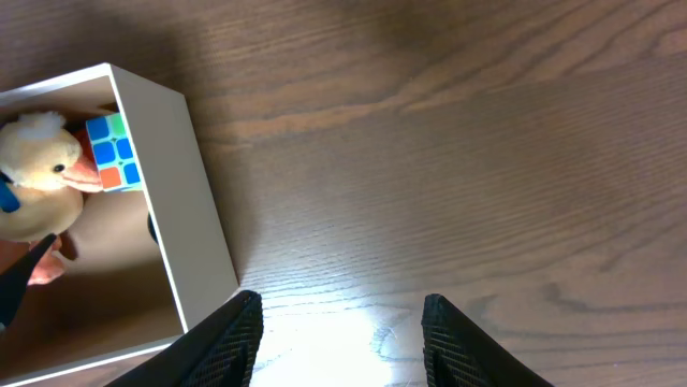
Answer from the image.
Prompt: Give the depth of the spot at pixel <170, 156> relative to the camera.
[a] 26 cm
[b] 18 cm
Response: a

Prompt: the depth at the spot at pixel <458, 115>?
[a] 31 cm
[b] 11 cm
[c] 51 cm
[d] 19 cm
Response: a

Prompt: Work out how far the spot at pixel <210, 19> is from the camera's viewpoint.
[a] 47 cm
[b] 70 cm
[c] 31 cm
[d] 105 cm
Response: c

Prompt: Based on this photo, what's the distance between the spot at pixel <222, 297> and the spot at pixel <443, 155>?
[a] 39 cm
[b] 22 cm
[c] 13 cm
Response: b

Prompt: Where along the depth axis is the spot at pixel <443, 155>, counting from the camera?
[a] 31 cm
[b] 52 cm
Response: a

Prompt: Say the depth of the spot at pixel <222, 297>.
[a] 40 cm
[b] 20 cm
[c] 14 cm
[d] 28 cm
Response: d

